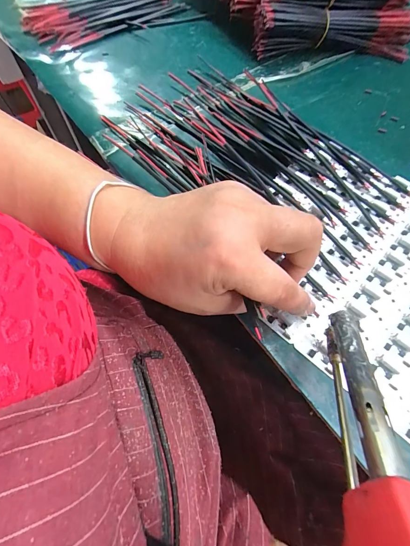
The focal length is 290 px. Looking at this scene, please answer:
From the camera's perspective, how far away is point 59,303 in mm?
144

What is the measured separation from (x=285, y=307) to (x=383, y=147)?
9.53 inches

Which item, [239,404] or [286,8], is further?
[286,8]

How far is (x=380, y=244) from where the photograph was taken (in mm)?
243

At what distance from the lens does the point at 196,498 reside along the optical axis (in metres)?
0.22

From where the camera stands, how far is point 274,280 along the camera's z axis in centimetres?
16.0

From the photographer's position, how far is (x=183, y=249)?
6.17 inches

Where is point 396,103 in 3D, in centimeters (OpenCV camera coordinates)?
(21.9, -19.4, 33.8)

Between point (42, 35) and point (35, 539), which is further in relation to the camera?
point (42, 35)

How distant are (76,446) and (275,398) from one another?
21.8 centimetres

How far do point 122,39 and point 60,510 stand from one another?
50.5 centimetres

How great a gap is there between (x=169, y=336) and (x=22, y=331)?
164mm

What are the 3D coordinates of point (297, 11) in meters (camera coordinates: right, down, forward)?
(0.108, -0.307, 0.346)

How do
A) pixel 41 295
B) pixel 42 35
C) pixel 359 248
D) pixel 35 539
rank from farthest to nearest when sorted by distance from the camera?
pixel 42 35
pixel 359 248
pixel 41 295
pixel 35 539

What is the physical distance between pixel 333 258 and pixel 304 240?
0.288ft

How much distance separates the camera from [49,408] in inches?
4.52

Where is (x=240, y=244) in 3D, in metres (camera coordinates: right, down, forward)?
(0.018, -0.015, 0.151)

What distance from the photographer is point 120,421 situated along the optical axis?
178mm

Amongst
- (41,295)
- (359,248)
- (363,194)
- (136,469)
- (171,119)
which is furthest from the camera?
(171,119)

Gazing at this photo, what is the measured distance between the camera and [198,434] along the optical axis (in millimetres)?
243

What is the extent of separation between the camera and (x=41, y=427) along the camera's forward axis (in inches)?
4.31

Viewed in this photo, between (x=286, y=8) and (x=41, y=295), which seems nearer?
(x=41, y=295)

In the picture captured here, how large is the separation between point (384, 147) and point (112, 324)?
31.9 centimetres
